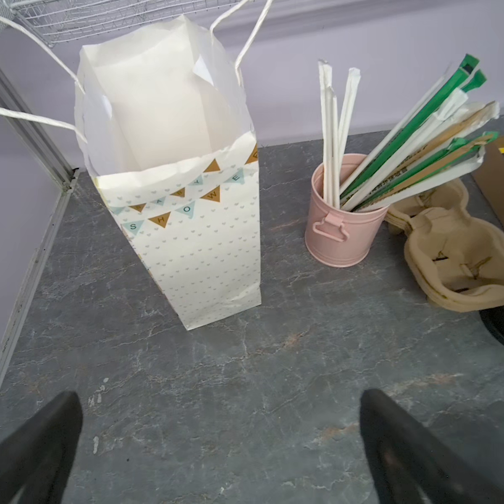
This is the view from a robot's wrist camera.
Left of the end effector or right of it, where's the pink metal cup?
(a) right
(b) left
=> (a) right
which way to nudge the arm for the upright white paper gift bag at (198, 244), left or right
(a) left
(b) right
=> (a) left
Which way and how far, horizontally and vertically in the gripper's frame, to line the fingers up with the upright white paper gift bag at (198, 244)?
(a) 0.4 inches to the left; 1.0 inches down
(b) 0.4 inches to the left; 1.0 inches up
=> (a) 0.4 inches to the left; 1.0 inches down
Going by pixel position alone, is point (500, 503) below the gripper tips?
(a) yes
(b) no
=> (a) yes
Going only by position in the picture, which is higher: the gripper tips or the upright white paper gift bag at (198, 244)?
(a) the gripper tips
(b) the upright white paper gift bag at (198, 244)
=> (b) the upright white paper gift bag at (198, 244)
